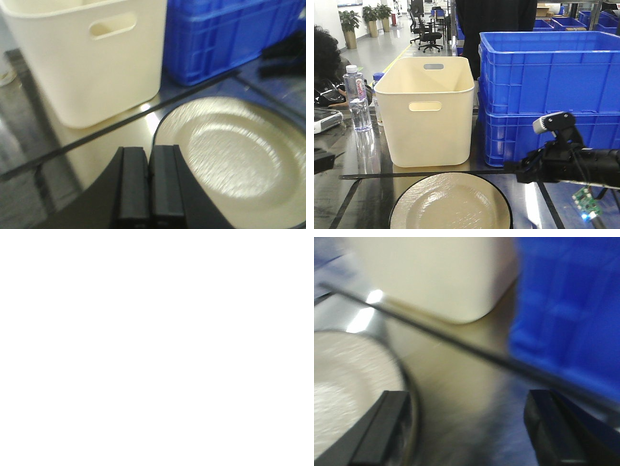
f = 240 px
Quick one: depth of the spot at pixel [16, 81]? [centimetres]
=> It's about 57.6 cm away.
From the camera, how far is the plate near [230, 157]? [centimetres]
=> Its depth is about 34.6 cm.
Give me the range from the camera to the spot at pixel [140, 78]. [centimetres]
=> It's about 43.8 cm away.
